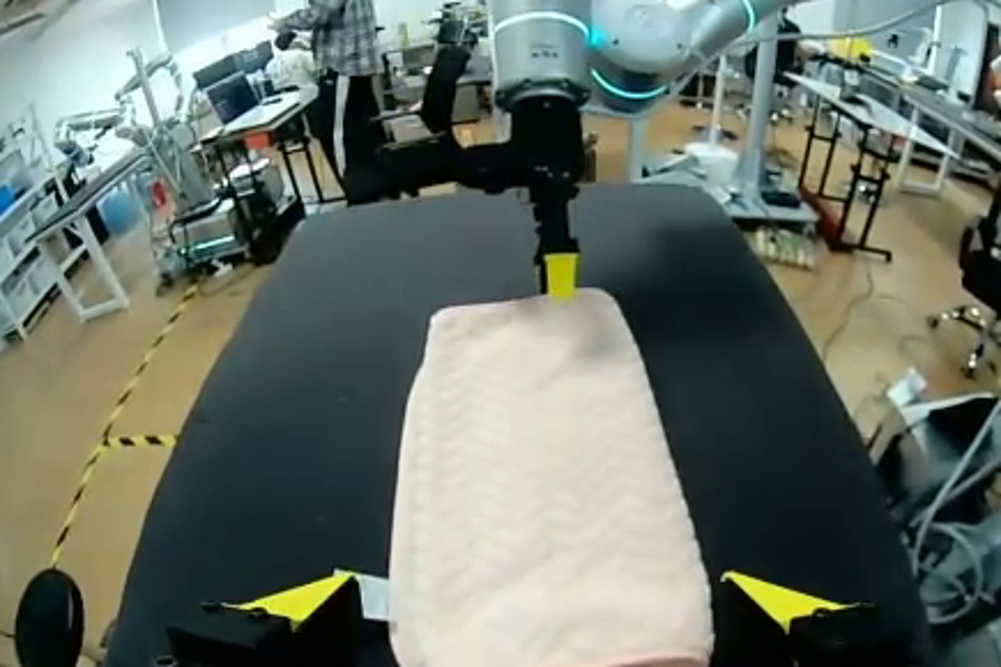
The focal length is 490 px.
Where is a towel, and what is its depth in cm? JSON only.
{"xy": [537, 495], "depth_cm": 31.7}
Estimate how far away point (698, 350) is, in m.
0.456
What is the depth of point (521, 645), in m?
0.244
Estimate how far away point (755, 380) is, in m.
0.426
